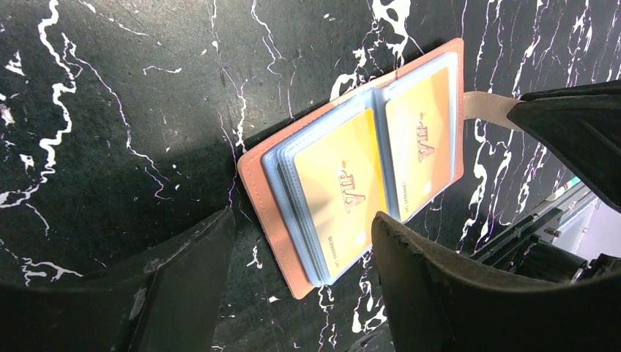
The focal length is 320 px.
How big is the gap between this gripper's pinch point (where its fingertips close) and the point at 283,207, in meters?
0.010

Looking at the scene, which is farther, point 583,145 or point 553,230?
point 553,230

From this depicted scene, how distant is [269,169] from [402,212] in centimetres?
10.5

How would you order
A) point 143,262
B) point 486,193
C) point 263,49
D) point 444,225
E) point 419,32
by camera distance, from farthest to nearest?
point 486,193 → point 444,225 → point 419,32 → point 263,49 → point 143,262

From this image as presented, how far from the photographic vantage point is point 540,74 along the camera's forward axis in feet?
0.917

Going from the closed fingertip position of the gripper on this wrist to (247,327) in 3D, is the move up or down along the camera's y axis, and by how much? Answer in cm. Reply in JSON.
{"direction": "down", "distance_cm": 6.9}

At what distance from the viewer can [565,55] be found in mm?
295

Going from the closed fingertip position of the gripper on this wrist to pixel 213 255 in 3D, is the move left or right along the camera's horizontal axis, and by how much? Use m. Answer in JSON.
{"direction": "left", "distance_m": 0.033}

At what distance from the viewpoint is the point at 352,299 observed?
0.236 metres

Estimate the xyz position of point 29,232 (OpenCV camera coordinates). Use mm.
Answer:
(-96, 18, 109)

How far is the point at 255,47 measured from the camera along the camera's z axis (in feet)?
0.427

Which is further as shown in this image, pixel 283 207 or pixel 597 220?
pixel 597 220

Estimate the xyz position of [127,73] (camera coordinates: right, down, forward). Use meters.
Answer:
(-0.062, -0.036, 0.109)

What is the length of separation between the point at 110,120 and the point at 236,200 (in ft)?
0.203

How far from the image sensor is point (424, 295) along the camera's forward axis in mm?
85

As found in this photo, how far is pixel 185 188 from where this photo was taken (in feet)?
0.441

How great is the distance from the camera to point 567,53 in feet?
0.972

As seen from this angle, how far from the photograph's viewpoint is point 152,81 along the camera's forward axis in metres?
0.114

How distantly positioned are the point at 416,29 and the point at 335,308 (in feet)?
0.618

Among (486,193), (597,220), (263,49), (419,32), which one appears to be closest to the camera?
(263,49)

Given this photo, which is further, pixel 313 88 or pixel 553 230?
pixel 553 230

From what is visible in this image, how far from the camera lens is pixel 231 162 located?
14.2 centimetres

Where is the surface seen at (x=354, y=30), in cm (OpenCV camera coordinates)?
(2.5, -7.3, 15.5)

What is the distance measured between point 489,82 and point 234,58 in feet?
0.667

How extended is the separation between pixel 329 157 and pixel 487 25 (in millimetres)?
156

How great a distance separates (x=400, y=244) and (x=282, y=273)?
0.094m

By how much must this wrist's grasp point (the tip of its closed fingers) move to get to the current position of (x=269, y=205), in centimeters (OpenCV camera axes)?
(-1.4, -0.5, 0.3)
